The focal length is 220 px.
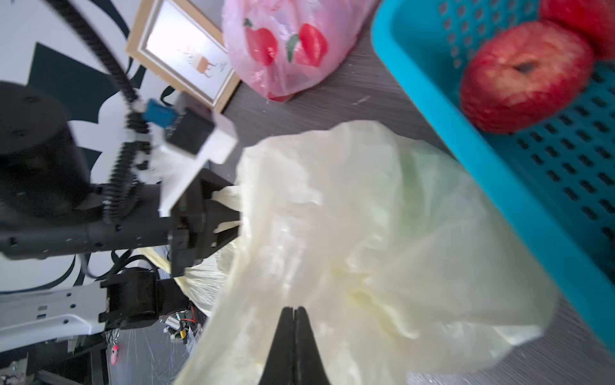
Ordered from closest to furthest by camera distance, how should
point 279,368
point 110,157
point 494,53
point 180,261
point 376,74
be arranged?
1. point 279,368
2. point 494,53
3. point 180,261
4. point 376,74
5. point 110,157

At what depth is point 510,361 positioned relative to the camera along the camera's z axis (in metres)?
0.164

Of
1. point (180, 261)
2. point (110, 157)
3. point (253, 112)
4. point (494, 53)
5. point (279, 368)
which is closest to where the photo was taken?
point (279, 368)

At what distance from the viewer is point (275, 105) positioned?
0.396 m

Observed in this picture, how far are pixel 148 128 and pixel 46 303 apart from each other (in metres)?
0.339

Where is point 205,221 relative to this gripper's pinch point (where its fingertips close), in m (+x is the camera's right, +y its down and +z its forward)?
(-0.084, -0.027, 0.101)

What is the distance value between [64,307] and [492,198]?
49.2cm

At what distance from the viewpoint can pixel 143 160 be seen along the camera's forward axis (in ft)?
0.528

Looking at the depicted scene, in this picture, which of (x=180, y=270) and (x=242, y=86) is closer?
(x=180, y=270)

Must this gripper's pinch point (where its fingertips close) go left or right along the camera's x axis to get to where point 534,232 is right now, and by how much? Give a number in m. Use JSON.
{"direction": "right", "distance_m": 0.104}

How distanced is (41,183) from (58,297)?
11.82 inches

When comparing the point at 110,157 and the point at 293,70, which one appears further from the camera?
the point at 110,157

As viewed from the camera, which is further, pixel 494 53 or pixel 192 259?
pixel 192 259

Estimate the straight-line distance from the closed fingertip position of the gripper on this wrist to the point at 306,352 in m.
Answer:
0.030

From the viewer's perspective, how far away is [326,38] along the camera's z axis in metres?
0.238

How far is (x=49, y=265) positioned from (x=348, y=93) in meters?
0.782

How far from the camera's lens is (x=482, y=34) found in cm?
17.4

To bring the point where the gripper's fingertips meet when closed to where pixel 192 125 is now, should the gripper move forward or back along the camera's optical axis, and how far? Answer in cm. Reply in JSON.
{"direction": "forward", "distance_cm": 5.6}

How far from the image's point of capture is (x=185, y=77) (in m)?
0.441

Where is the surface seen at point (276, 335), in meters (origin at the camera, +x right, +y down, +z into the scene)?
(-0.007, 0.046, 0.074)

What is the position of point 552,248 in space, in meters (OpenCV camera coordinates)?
(0.108, 0.021, 0.091)

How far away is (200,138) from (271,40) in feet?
0.602

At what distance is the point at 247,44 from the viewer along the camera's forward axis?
11.20 inches

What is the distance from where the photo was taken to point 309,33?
0.237m

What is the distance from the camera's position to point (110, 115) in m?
0.499

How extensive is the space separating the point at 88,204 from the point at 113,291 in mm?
276

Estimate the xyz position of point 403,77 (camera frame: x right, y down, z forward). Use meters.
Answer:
(0.069, -0.070, 0.139)
